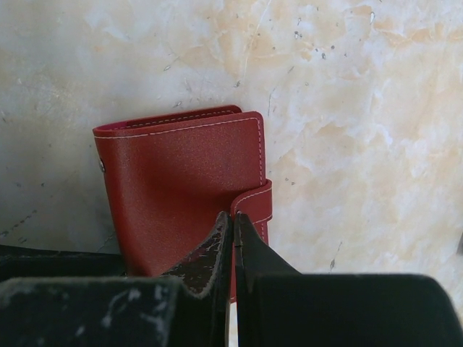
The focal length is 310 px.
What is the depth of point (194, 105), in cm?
15.7
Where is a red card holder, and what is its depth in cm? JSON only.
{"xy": [183, 159], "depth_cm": 14.5}
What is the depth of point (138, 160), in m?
0.14
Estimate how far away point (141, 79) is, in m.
0.14
